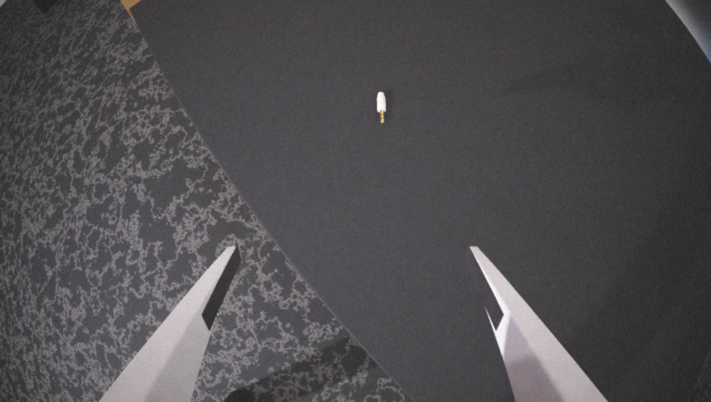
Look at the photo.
| sensor-to-plug @ <381, 105> distance (cm) | 28 |
| distant one of point <459, 188>, point <602, 114> | point <602, 114> |
| the plug @ <381, 105> ↔ point <620, 377> distance (cm) | 46 |
| Euclidean distance point <96, 265> to point <197, 97> (cm) | 101 |
| depth at point <455, 339> (cm) | 24 |
| depth difference (point <96, 265> farther than point <197, 97>) (cm) | 54 |
| measured depth of point <620, 377> (cm) | 24 |
| estimated depth of point <516, 110> (cm) | 31 |
